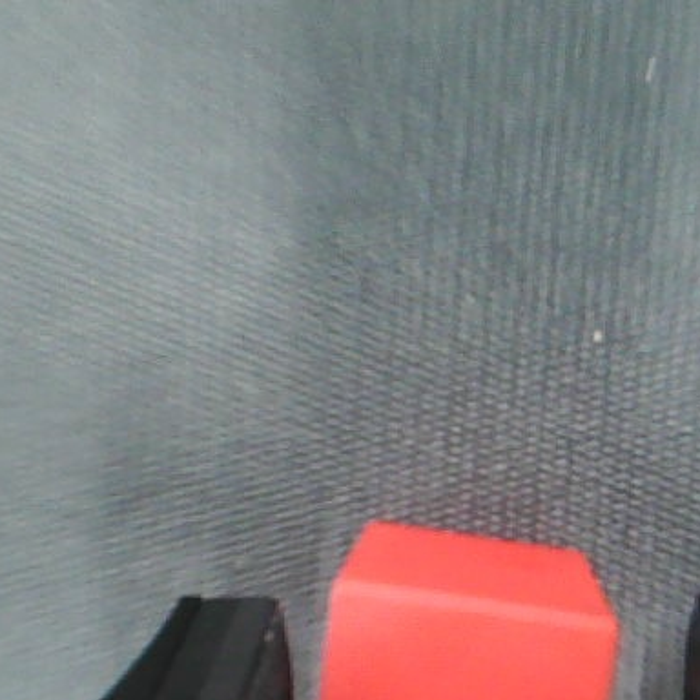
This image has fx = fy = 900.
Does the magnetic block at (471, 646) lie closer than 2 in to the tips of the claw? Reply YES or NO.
YES
